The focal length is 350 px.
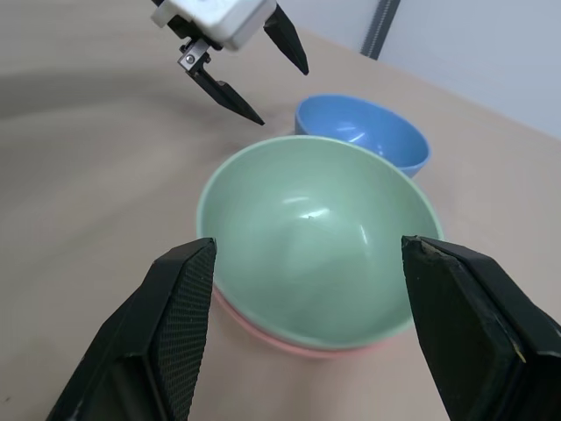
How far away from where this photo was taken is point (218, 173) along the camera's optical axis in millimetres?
200

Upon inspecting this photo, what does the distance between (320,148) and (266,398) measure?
0.509 ft

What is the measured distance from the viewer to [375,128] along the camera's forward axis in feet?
1.20

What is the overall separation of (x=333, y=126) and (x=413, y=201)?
16.1cm

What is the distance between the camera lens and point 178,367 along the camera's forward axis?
68mm

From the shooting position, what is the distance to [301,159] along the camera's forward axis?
23.7 centimetres

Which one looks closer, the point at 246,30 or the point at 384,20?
the point at 246,30

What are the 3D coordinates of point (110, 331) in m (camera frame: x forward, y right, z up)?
(0.061, -0.029, -0.021)

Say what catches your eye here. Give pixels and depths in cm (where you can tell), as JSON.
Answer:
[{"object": "green bowl", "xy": [315, 227], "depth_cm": 24.8}, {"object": "pink bowl", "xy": [288, 346]}]

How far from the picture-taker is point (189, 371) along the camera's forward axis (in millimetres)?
75

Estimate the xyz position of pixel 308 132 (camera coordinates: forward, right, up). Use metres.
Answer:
(0.287, 0.027, 0.065)

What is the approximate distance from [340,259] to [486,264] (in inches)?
6.53

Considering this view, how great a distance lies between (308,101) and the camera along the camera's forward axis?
33.4 cm

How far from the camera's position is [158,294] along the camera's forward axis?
0.07 m

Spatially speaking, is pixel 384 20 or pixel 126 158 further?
pixel 384 20

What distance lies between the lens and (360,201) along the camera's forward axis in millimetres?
244

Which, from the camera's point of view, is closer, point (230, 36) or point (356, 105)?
point (230, 36)

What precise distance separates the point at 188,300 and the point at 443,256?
0.06 metres
